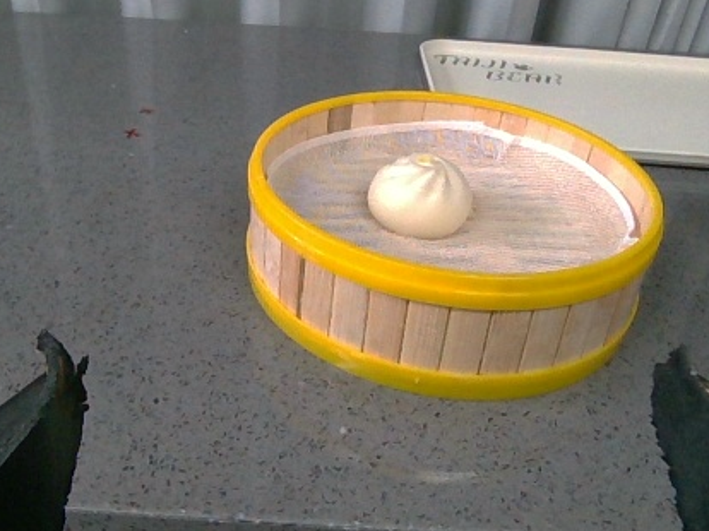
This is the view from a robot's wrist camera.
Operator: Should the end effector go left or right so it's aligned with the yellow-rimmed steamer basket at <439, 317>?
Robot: My answer: right.
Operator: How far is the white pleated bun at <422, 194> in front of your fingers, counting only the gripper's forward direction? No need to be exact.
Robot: About 25 cm along the axis.
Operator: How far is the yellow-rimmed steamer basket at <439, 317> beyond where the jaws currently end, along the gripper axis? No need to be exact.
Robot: That'd be 16 cm.
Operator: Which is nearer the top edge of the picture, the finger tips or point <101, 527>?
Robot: The finger tips are nearer the top of the picture than point <101, 527>.
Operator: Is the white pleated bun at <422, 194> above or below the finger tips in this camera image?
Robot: The white pleated bun at <422, 194> appears above the finger tips in the camera image.
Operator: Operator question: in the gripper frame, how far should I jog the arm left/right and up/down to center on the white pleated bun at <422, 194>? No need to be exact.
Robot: To line the gripper up with the white pleated bun at <422, 194> in its own frame, it should move 6 cm to the right and 9 cm down.
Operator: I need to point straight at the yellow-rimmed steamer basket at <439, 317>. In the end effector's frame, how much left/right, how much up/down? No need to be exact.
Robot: The gripper should go 5 cm to the right and 11 cm down.
